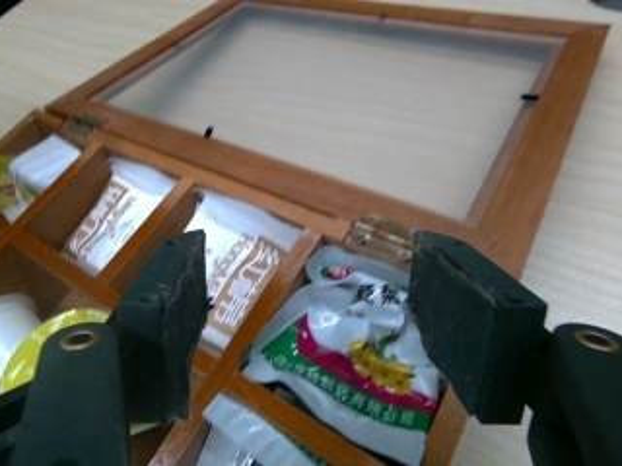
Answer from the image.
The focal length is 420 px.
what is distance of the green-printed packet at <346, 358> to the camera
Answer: 0.131 m.
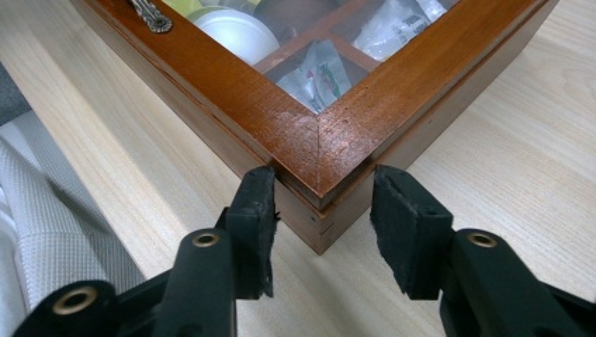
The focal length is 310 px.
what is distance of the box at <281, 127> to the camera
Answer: 0.086 m.
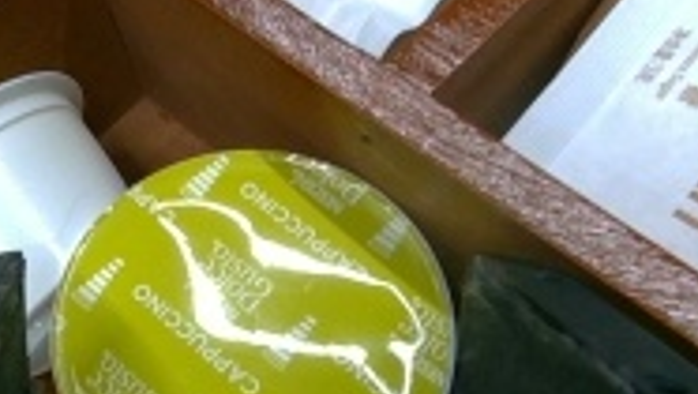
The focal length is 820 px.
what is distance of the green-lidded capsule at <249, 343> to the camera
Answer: 0.105 m.
